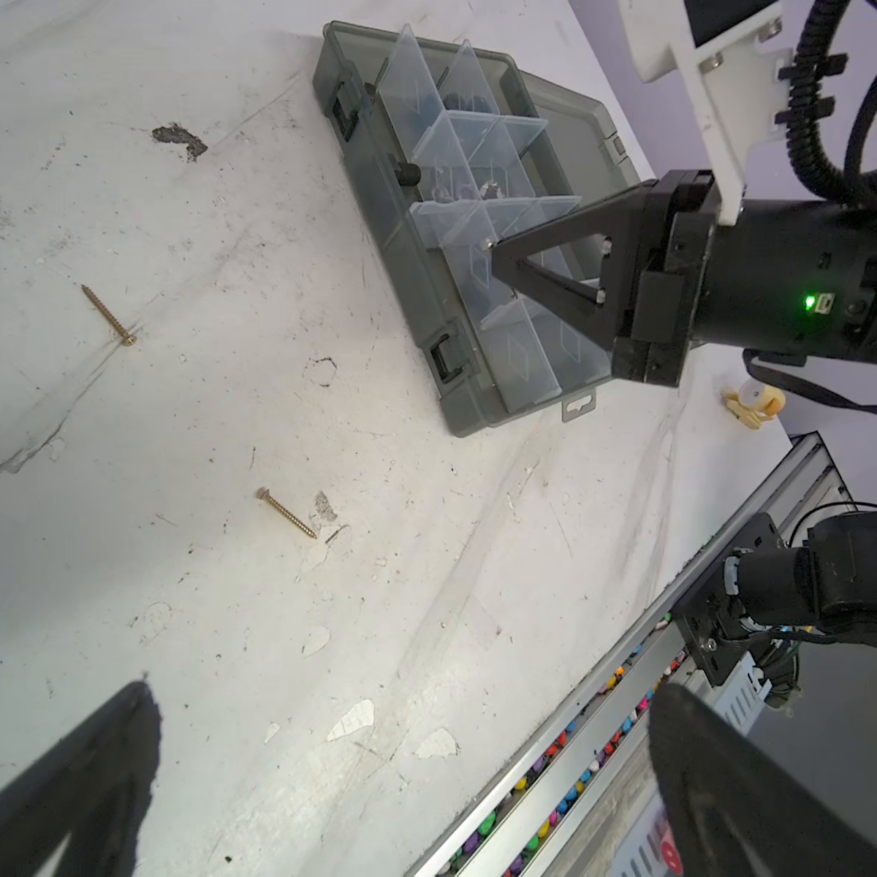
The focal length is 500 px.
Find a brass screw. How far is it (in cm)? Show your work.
Location: (264, 495)
Edges: (258, 489), (316, 535)
Apparent size = sqrt((316 - 258)**2 + (535 - 489)**2) = 74 px
Physical size ~ 4.2 cm
Depth = focal length * physical size / apparent size = 500 * 4.2 / 74 = 28.4 cm
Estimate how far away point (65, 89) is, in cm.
29.7
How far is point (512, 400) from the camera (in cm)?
38.5
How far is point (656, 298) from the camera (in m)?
0.19
